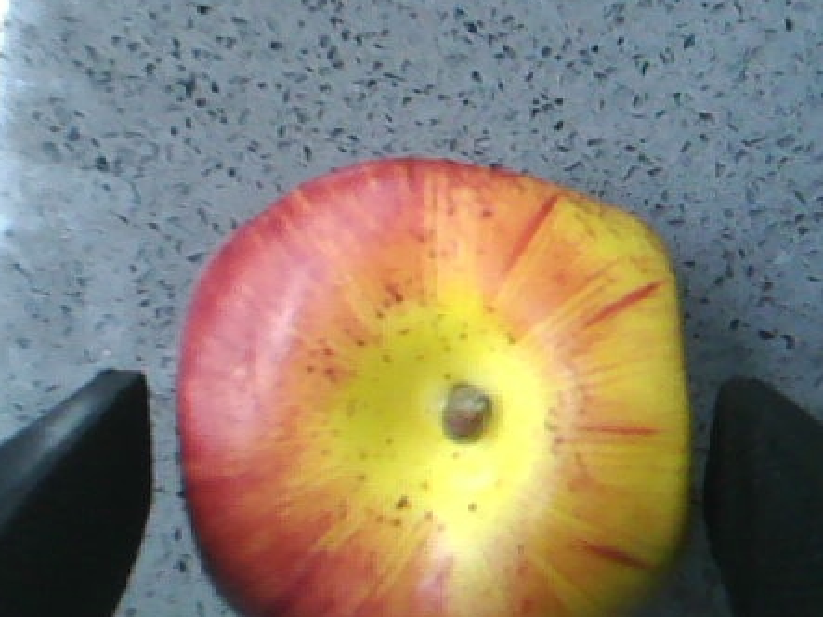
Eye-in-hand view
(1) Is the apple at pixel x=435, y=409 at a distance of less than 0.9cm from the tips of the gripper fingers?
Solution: nope
